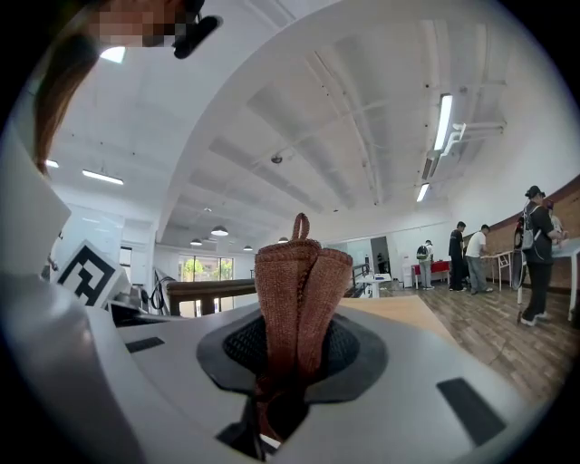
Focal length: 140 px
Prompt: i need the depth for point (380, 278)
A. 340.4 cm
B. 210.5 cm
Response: B.

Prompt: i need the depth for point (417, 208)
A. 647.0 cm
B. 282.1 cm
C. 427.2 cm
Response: C.

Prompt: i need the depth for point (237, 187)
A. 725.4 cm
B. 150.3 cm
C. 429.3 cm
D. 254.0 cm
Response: C.

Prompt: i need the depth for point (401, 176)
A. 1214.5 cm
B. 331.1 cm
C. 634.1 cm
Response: B.

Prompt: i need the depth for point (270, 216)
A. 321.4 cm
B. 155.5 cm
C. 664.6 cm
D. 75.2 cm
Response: C.

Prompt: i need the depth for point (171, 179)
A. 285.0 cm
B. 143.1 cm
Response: B.

